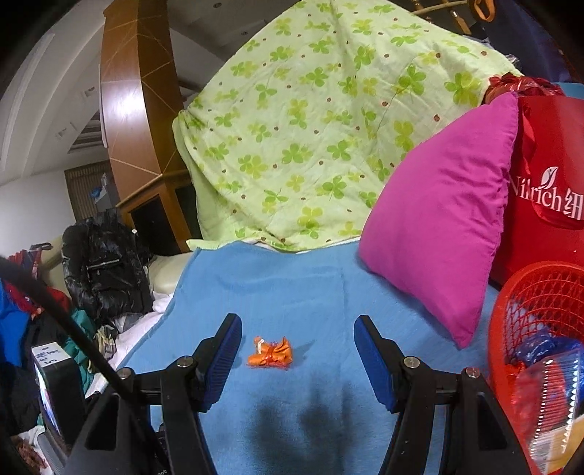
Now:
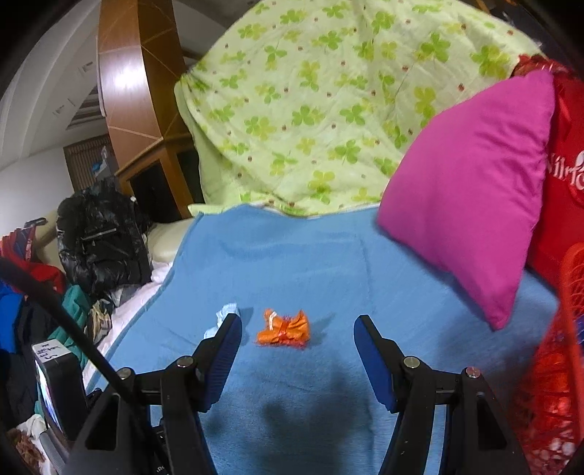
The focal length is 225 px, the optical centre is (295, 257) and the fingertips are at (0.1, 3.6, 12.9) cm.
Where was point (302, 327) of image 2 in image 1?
[285, 351]
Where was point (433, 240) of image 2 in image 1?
[403, 271]
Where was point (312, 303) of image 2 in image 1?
[295, 331]
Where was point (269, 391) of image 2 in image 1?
[257, 404]
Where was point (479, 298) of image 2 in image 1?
[444, 321]
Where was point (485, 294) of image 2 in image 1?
[449, 318]
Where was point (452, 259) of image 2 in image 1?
[418, 289]
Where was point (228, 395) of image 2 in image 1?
[223, 409]
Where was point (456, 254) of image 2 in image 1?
[420, 283]
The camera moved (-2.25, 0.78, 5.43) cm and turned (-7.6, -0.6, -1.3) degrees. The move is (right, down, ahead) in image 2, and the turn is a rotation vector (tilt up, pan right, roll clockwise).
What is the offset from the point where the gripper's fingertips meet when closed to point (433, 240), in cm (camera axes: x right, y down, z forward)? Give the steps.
Match in image 1: (403, 271)
Lens distortion: too large to triangulate
Depth by eye ~ 27.7 cm
Right of the camera ~ 19.7 cm
Down from the camera ~ -2.5 cm
From the fingertips = (right, down, depth) - fingertips = (19.7, -2.5, 27.7) - (0.1, 3.6, 12.9) = (19.6, -6.1, 14.8) cm
Between the fingers? no
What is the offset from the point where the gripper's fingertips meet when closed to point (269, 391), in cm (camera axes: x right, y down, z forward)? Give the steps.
Match in image 1: (257, 404)
Lens distortion: too large to triangulate
Depth by eye ~ 22.6 cm
Right of the camera ~ -3.1 cm
Down from the camera ~ 15.4 cm
From the fingertips = (right, down, depth) - fingertips = (-3.1, 15.4, 22.6) - (0.1, 3.6, 12.9) = (-3.2, 11.8, 9.7) cm
Between the fingers? no
